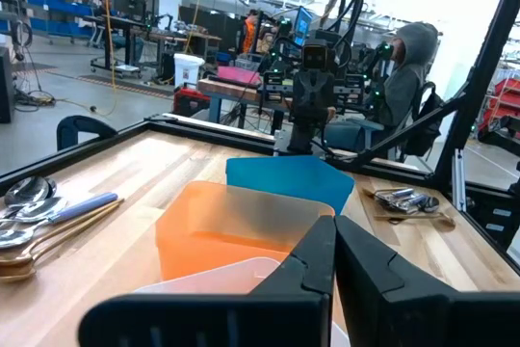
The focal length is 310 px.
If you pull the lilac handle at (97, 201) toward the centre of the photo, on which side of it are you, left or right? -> Right
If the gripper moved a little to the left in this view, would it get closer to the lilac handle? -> Yes
